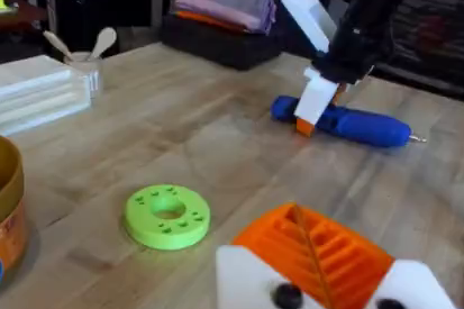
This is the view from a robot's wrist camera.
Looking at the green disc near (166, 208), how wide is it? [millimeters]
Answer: 85 millimeters
